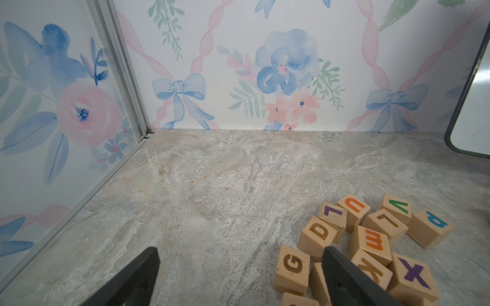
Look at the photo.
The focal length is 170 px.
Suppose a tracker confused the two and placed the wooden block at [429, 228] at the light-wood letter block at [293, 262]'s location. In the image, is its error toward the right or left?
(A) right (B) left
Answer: B
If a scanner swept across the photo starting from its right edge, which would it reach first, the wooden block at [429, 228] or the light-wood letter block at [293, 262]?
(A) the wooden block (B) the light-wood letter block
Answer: A
